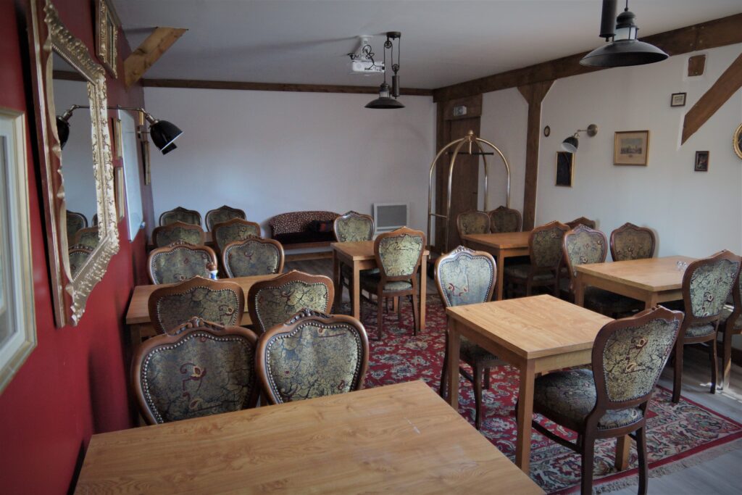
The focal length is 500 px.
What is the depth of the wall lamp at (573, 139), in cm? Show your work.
Endpoints: (564, 150), (596, 124)
Physical span: about 41.3 cm
Span in pixels = sqrt((596 - 564)^2 + (150 - 124)^2) = 41 px
Distance from the camera = focal length * physical span / span in pixels = 500 * 41.3 / 41 = 503.7 cm
